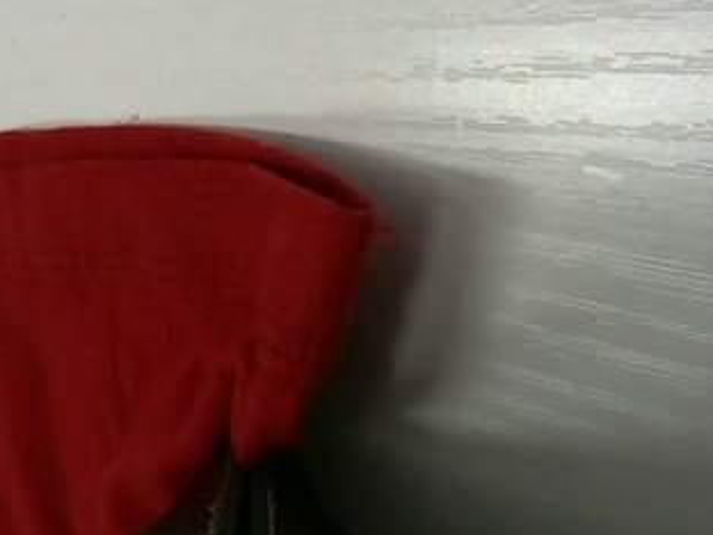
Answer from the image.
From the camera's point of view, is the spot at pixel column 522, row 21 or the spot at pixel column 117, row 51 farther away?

spot at pixel column 117, row 51

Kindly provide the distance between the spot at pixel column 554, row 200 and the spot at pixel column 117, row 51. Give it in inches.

3.5

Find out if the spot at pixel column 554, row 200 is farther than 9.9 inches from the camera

No

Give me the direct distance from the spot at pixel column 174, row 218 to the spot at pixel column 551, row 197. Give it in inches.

2.8

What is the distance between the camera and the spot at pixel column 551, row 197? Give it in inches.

4.2

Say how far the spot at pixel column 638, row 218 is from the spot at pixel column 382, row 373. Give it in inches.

1.8

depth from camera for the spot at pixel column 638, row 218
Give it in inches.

4.0

